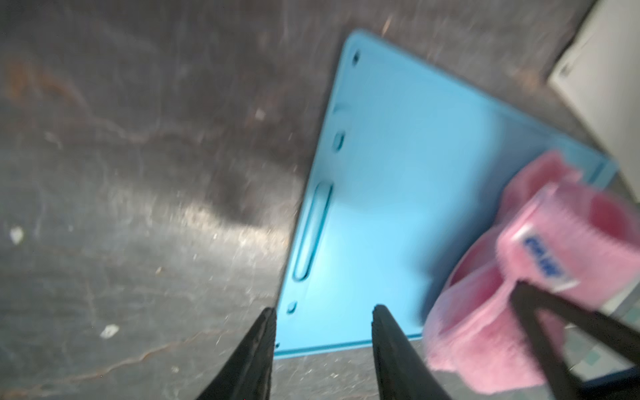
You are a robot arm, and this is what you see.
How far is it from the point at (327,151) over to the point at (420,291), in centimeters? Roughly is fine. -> They're about 14 centimeters apart.
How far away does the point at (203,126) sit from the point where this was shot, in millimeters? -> The point at (203,126) sits about 95 millimeters away.
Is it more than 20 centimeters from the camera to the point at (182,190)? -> No
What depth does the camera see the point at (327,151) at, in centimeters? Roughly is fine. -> Maybe 11 centimeters.
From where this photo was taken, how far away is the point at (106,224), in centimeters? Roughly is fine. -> The depth is 10 centimeters.
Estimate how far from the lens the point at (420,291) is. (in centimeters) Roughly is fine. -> 18 centimeters or so.
